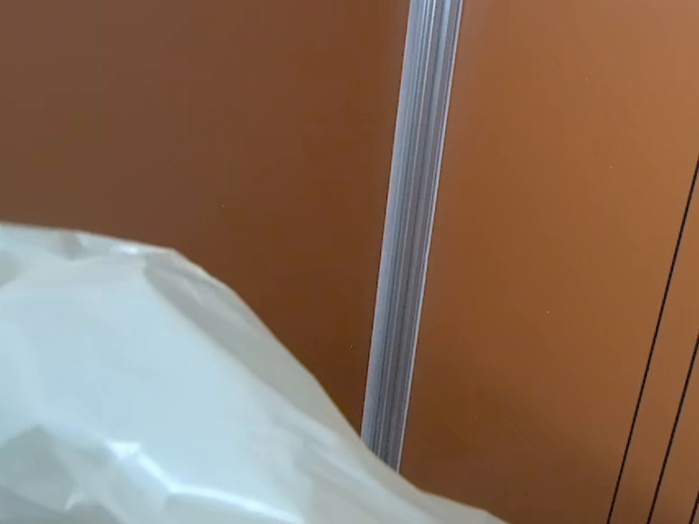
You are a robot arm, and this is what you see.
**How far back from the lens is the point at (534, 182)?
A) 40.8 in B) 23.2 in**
B) 23.2 in

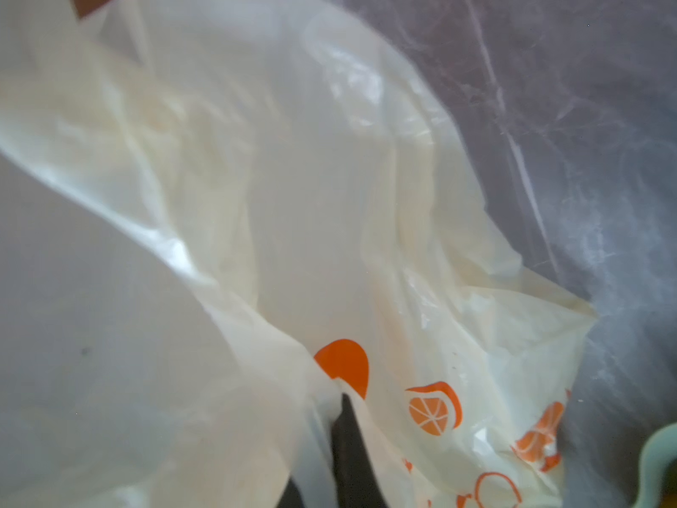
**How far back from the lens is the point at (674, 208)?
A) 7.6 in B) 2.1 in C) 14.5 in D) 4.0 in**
A) 7.6 in

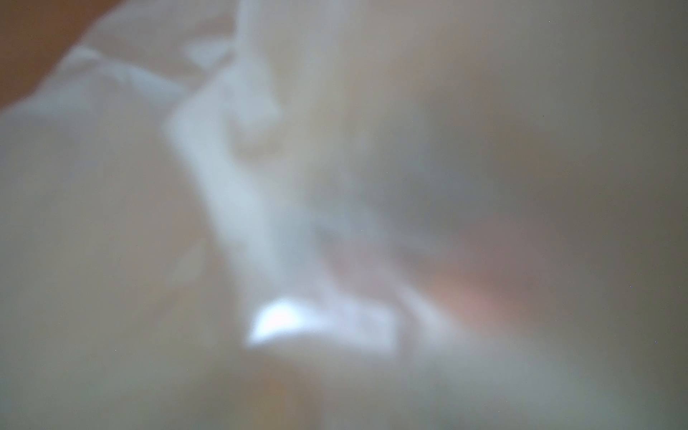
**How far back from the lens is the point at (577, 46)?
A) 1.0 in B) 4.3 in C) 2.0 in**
B) 4.3 in

